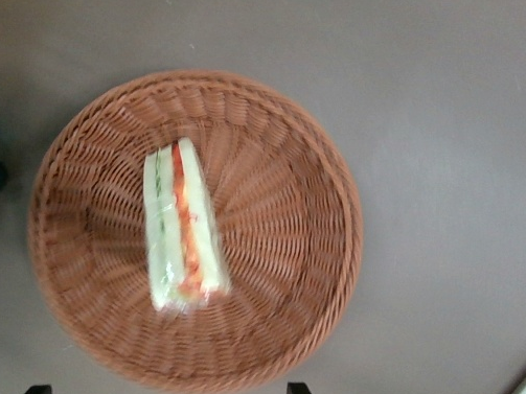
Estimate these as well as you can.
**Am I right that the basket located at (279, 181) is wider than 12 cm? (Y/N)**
Y

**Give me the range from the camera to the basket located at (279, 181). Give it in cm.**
38.2 cm

